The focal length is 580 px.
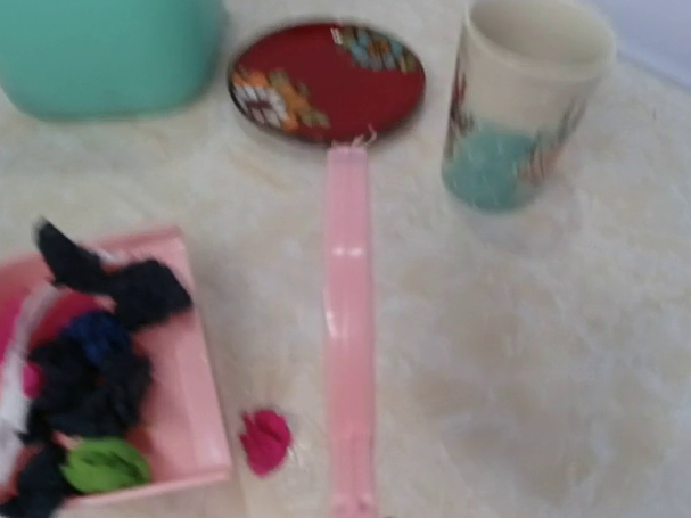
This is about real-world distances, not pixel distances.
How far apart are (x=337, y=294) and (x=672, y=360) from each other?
323 mm

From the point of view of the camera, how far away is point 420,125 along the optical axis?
1.489ft

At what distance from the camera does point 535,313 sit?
1.186ft

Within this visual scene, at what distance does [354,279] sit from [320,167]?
32.3cm

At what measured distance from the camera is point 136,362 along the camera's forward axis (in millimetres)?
264

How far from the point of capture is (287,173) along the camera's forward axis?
421 mm

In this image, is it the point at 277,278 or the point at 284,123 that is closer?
the point at 277,278

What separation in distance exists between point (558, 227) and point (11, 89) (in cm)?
43.3

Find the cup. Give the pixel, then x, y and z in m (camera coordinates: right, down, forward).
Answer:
[520,97], at (0.097, -0.089, 0.307)

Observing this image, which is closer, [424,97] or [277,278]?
[277,278]

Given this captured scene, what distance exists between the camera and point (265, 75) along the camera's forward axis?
470 mm

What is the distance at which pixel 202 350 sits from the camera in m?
0.29

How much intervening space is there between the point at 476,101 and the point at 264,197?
16.2 centimetres

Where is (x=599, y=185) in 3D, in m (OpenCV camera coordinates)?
(0.197, -0.057, 0.427)

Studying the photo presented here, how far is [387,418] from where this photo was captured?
0.32 m

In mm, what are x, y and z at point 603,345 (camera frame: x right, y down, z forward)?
(165, 55, 350)

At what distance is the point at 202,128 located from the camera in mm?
446

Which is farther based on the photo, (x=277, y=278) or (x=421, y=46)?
(x=421, y=46)

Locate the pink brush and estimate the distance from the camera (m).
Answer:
(347, 303), 0.109 m

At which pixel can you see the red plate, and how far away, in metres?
(328, 79), 0.472 metres
